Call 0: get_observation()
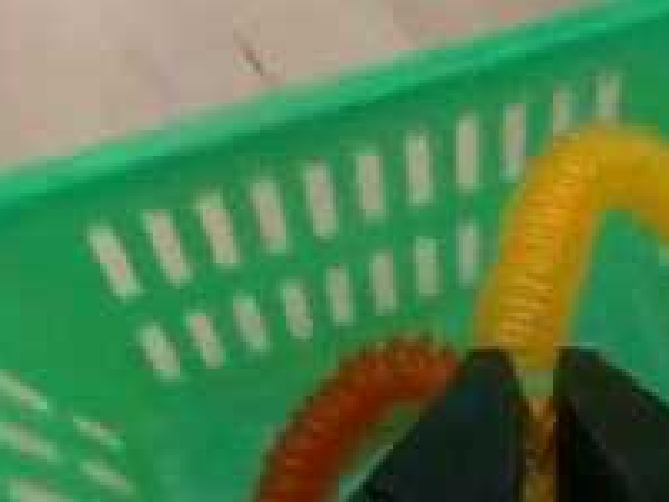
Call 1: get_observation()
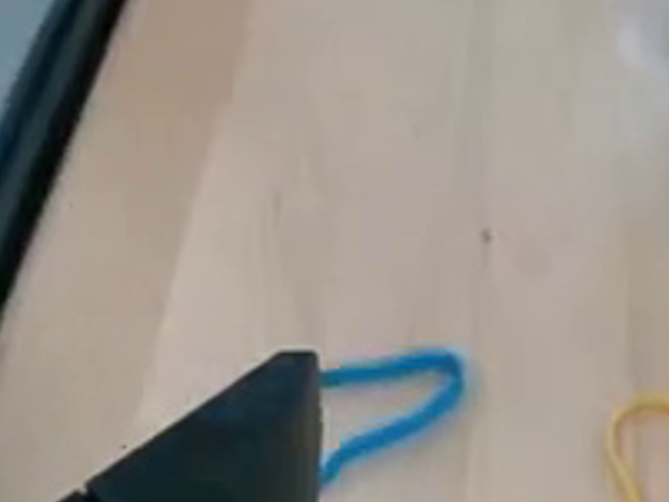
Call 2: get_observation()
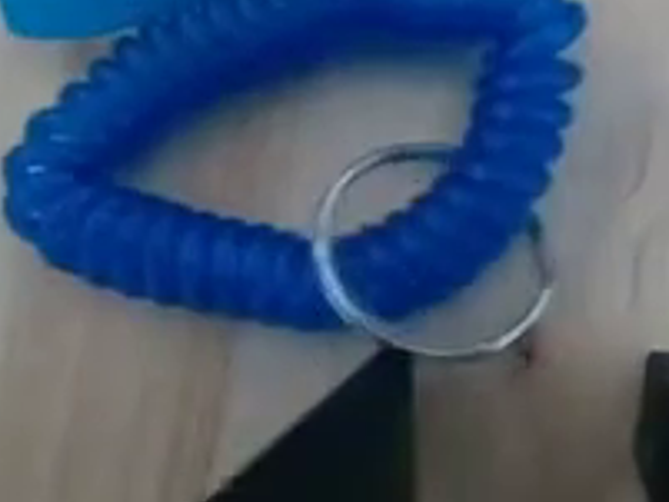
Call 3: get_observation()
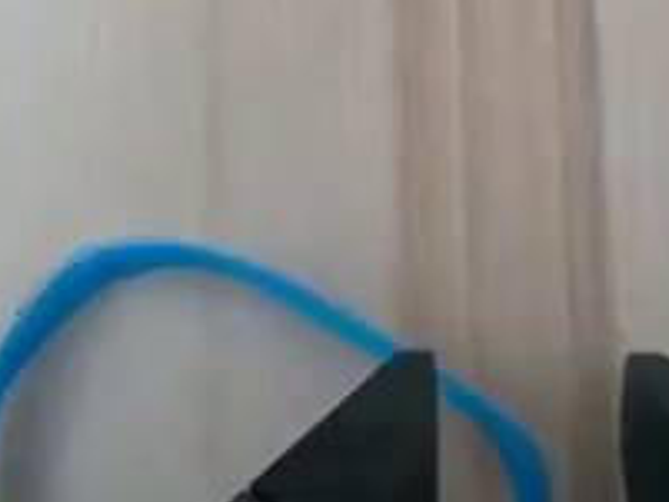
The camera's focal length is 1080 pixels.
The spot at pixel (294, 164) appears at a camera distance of 13.0 cm.
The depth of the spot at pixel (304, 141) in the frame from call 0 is 13.6 cm.
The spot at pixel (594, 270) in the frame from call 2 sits 9.8 cm from the camera.
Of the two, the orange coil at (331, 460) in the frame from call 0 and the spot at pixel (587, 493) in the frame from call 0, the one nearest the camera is the spot at pixel (587, 493) in the frame from call 0.
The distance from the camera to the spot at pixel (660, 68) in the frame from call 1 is 39.2 cm.
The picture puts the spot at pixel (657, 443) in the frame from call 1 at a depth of 29.9 cm.
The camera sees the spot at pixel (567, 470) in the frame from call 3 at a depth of 11.6 cm.
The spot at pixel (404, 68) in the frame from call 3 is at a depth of 12.8 cm.
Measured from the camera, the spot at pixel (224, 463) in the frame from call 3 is 12.7 cm away.
